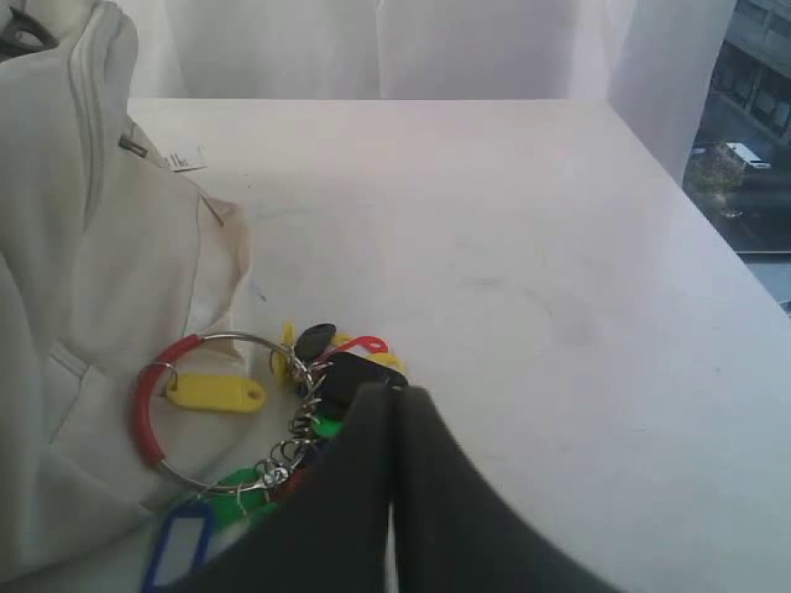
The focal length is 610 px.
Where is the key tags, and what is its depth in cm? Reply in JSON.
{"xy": [215, 392], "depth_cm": 31.9}
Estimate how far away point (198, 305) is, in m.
0.356
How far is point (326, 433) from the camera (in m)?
0.308
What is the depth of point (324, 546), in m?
0.066
